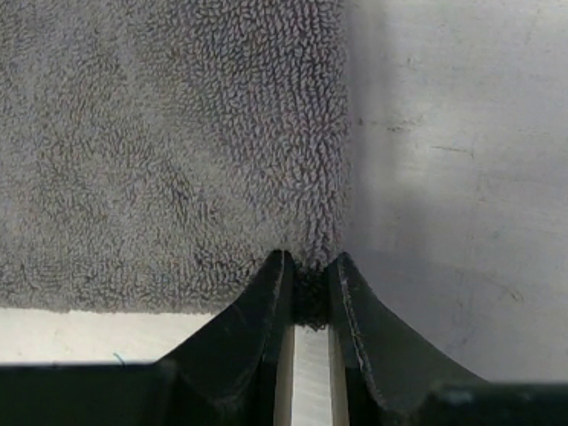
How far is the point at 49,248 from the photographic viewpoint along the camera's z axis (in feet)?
0.60

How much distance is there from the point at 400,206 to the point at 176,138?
0.06 meters

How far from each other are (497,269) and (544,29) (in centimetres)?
5.4

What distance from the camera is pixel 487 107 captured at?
12.9 centimetres

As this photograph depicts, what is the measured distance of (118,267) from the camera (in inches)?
6.77

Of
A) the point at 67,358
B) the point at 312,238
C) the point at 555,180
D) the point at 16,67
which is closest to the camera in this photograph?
the point at 555,180

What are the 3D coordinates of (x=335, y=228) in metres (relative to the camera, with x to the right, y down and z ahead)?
(0.013, 0.004, 0.146)

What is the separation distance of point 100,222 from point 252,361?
0.10 m

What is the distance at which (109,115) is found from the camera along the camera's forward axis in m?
0.16

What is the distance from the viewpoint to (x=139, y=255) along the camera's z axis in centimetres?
16.8

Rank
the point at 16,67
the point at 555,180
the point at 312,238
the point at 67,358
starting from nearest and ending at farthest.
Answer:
the point at 555,180, the point at 312,238, the point at 16,67, the point at 67,358

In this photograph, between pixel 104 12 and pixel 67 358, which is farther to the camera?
pixel 67 358

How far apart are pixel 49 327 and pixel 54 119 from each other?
79 mm

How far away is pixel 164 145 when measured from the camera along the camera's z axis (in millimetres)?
158

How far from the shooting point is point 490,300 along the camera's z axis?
5.54 inches

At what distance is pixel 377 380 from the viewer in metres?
0.07

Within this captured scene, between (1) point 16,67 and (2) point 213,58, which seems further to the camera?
(1) point 16,67

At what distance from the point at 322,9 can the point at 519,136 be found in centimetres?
5.2

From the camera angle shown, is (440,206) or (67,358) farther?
(67,358)

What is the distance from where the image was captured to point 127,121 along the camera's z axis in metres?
0.16

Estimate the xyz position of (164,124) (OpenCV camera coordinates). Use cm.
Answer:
(-3.1, -2.3, 15.6)

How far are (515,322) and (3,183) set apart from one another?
5.91 inches

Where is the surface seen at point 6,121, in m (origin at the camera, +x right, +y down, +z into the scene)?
(-0.081, -0.027, 0.179)
